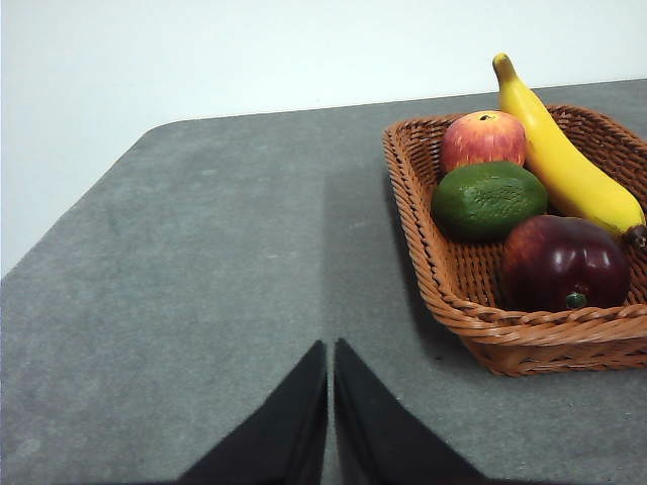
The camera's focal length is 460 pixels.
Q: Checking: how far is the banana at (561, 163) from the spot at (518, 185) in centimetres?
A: 6.6 centimetres.
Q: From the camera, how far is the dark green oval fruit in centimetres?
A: 31.5 centimetres.
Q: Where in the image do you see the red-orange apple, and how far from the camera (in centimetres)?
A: (484, 137), 36.1 centimetres
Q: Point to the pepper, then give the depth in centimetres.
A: I can't see the pepper here.
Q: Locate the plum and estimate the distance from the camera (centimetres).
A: (565, 263), 24.6 centimetres
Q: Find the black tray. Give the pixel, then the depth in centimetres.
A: I can't tell, because I don't see any black tray.
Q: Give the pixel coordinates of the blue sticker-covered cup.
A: I'd need a view that shows the blue sticker-covered cup, and this one doesn't.
